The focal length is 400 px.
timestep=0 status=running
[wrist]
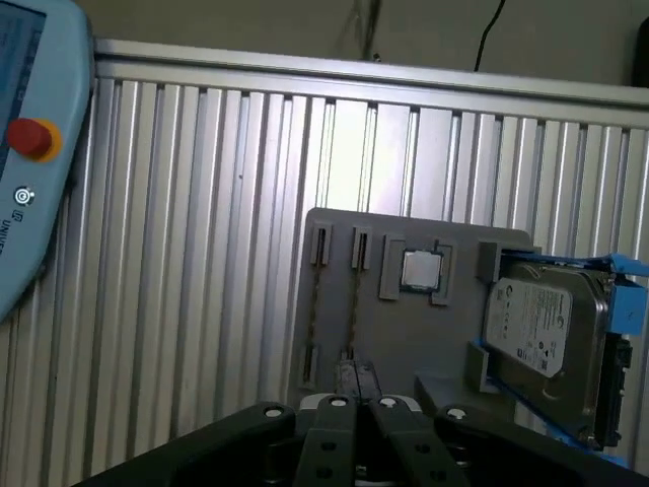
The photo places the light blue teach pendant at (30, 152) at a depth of 32 cm.
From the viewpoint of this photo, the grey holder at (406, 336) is 36 cm away.
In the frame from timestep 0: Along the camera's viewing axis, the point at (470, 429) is 10 cm out.
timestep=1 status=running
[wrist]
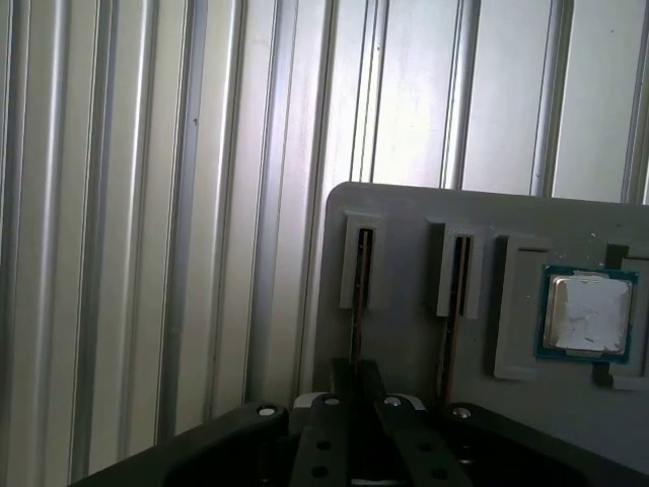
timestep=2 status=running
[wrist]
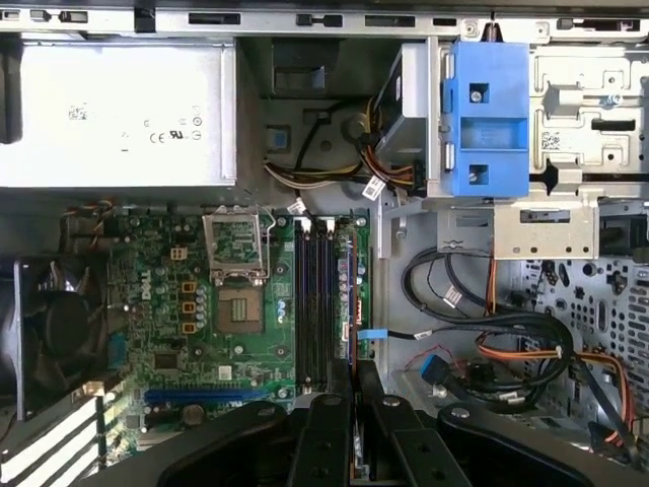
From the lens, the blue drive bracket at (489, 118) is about 21 cm away.
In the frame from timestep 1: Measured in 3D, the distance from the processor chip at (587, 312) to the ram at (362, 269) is 9 cm.
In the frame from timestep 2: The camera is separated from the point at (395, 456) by 9 cm.
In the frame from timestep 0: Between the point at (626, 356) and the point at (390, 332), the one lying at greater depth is the point at (390, 332).
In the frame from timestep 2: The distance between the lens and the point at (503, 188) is 21 cm.
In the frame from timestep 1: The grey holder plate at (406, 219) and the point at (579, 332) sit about 8 cm from each other.
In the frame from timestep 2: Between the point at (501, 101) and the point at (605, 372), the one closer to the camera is the point at (501, 101).
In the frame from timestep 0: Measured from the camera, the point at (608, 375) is 22 cm away.
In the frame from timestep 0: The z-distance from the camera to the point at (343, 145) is 37 cm.
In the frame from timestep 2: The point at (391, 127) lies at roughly 26 cm from the camera.
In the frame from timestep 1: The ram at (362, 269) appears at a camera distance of 16 cm.
